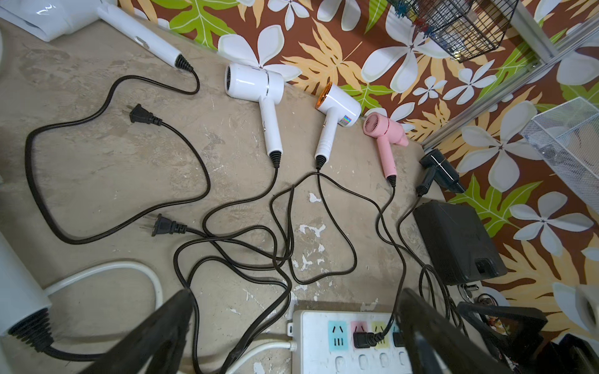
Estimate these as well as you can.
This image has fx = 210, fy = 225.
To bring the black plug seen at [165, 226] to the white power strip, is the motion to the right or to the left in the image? Right.
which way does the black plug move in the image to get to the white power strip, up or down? Down.
